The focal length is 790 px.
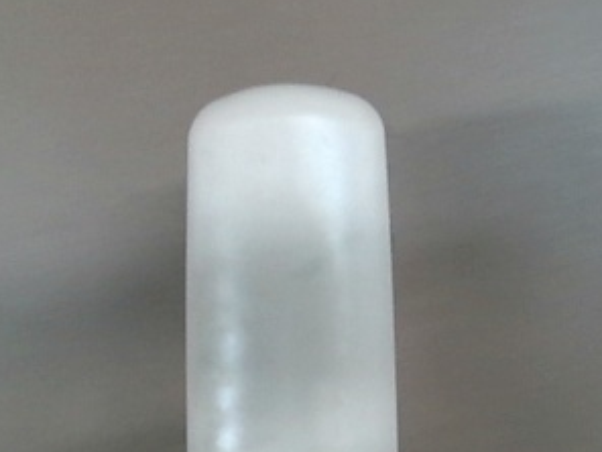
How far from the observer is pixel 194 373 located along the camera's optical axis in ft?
0.487

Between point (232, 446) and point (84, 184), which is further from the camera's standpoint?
point (84, 184)

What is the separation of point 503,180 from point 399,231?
0.034 meters

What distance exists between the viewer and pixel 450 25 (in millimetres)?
228

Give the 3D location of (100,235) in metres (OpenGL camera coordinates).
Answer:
(-0.062, -0.003, -0.250)

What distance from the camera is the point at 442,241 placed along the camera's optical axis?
9.08 inches

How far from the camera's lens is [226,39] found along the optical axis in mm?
240

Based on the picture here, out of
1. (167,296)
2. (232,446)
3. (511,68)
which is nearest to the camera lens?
(232,446)

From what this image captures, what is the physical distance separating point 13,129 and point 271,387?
15.4 centimetres

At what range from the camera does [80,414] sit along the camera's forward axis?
0.832 feet

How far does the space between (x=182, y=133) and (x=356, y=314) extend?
0.119 m

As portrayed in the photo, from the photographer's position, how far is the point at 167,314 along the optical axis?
24.7 cm

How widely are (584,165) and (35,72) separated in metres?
0.170

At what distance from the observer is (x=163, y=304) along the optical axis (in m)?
0.247

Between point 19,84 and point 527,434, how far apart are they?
19.0 centimetres

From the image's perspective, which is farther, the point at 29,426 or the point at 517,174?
the point at 29,426

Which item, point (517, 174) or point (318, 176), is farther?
point (517, 174)

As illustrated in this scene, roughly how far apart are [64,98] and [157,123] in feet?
0.103

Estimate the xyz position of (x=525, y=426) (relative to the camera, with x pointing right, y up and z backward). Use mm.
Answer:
(66, -59, -228)

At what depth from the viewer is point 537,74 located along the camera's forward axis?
224 mm

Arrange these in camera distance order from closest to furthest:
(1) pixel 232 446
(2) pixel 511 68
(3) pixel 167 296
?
(1) pixel 232 446 → (2) pixel 511 68 → (3) pixel 167 296

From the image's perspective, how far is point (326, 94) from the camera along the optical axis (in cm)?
14.9

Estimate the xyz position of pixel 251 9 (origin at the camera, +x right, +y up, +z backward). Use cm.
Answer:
(-1.5, 6.5, -23.8)
